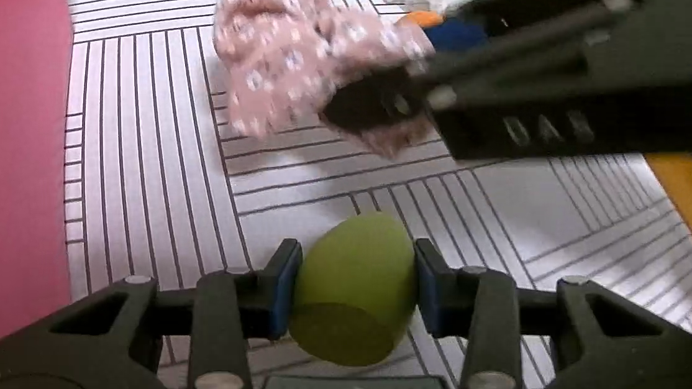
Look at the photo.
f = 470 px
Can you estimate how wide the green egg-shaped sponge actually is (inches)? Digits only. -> 1.4
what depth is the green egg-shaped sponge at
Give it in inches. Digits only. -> 4.9
